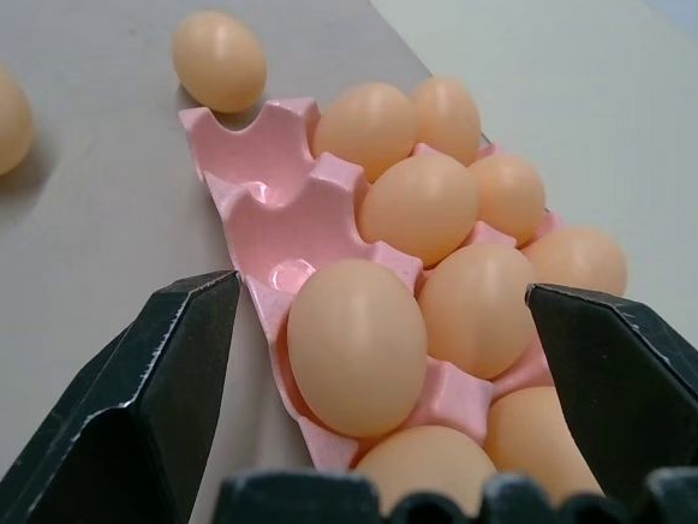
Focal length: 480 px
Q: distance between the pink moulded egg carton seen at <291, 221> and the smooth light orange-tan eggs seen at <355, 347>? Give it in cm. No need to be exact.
7 cm.
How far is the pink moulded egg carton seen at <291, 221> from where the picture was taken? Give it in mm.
175 mm.
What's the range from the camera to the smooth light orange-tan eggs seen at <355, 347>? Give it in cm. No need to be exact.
12 cm.
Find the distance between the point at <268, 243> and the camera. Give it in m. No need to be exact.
0.17 m.
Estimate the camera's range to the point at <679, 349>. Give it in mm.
66 mm.
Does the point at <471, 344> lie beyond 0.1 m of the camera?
Yes.
